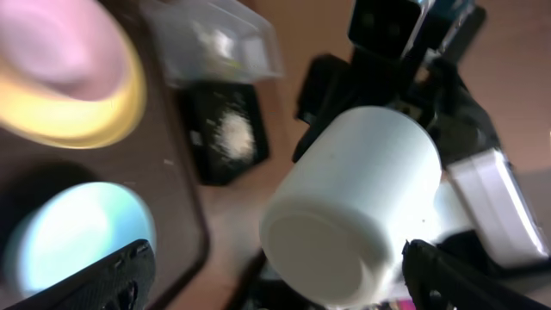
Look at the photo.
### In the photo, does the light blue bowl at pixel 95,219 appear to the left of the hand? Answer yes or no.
yes

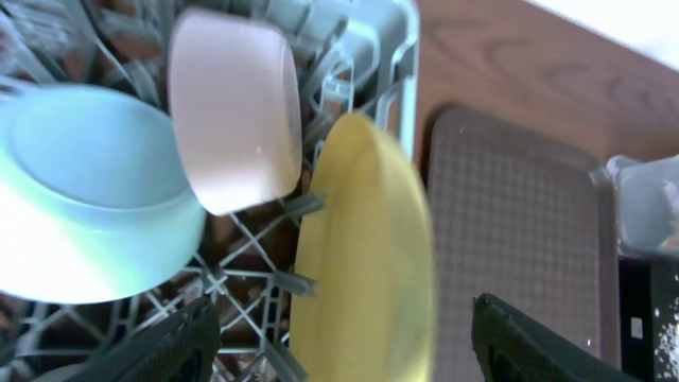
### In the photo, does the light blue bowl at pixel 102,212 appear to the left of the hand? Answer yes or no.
yes

